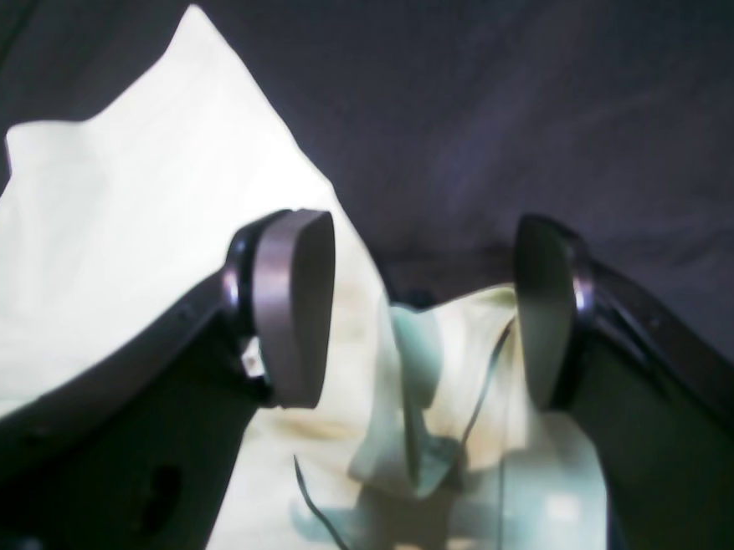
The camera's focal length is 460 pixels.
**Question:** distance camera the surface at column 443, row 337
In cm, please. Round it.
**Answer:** 17 cm

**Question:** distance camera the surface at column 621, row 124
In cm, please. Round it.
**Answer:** 16 cm

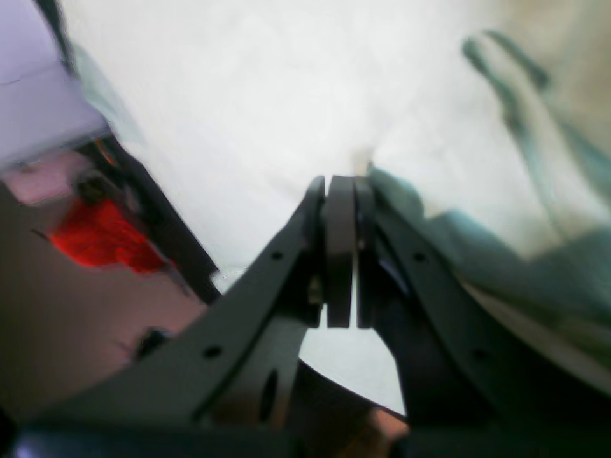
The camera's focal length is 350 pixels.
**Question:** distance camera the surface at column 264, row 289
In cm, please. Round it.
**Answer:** 8 cm

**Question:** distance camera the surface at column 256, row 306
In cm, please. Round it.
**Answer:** 7 cm

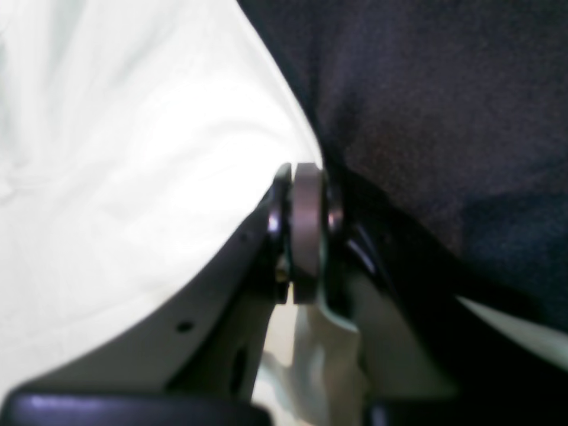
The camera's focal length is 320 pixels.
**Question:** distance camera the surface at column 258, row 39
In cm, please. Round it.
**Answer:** 12 cm

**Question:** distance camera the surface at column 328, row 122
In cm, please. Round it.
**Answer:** 11 cm

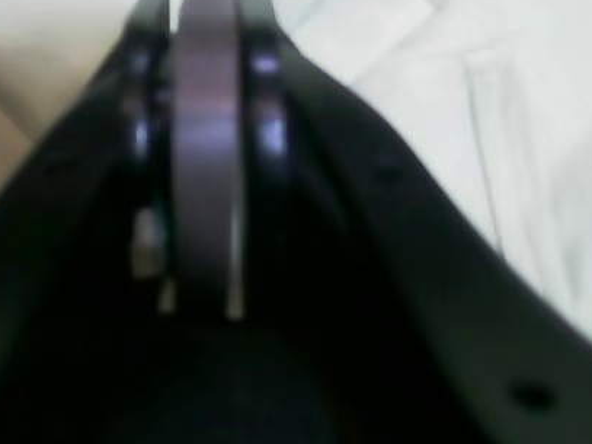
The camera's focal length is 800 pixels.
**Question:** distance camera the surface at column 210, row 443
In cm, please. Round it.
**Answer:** 21 cm

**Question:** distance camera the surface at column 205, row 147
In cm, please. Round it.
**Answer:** 9 cm

